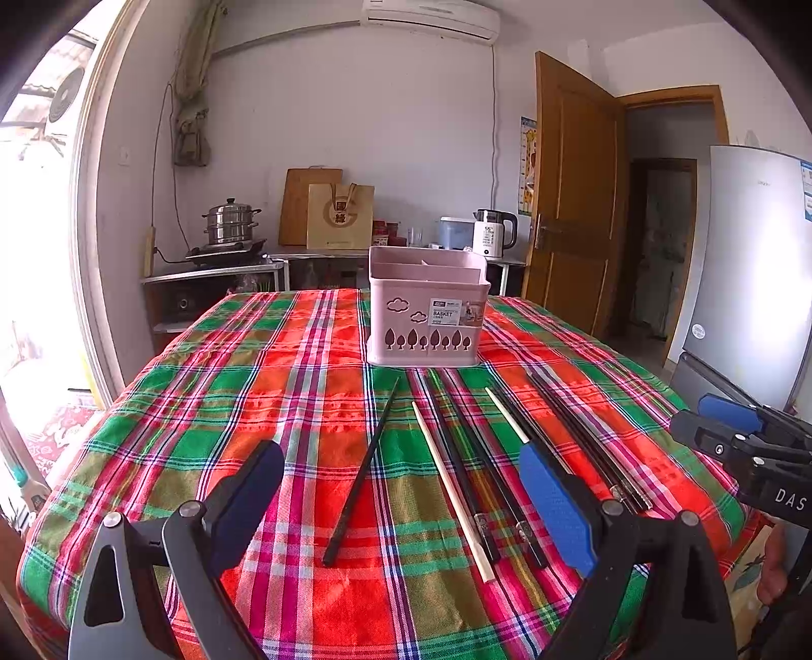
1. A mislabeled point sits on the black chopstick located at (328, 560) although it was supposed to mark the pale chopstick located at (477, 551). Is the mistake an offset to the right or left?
left
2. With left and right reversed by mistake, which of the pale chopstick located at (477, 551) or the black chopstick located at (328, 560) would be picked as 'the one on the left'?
the pale chopstick
